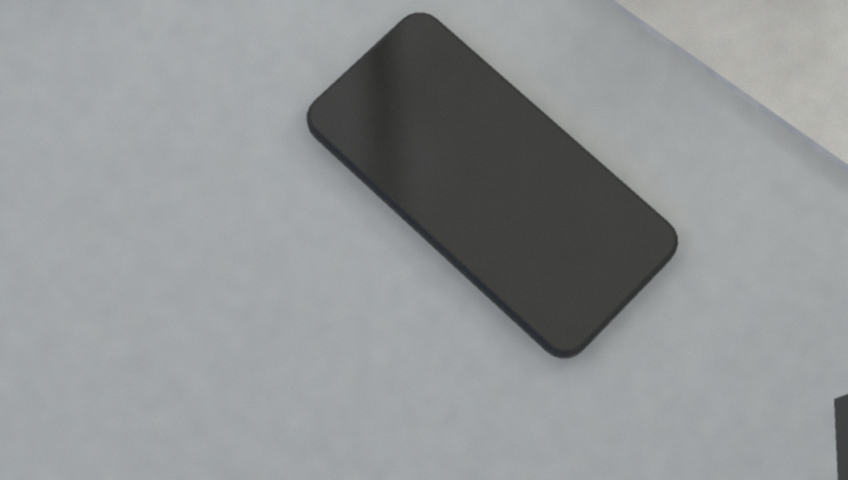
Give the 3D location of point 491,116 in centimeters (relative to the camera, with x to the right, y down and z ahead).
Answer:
(2.9, -5.2, 65.5)

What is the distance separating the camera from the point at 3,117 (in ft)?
2.17

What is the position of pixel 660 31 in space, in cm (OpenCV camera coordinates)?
(10.2, -9.0, 67.0)

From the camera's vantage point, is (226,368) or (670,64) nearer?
(226,368)

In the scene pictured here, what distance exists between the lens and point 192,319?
634 mm

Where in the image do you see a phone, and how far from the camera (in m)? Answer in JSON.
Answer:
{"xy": [493, 184], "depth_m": 0.645}

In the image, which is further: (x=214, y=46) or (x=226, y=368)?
(x=214, y=46)

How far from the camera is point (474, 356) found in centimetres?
63.0

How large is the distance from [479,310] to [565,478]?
77 millimetres

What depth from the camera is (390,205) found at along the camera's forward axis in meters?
0.65

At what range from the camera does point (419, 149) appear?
2.132 ft

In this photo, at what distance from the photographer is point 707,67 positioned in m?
0.67

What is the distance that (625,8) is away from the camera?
67.3cm

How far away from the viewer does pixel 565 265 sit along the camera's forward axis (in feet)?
2.08

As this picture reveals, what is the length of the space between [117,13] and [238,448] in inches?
7.92

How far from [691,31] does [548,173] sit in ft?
0.30

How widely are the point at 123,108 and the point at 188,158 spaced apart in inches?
1.45
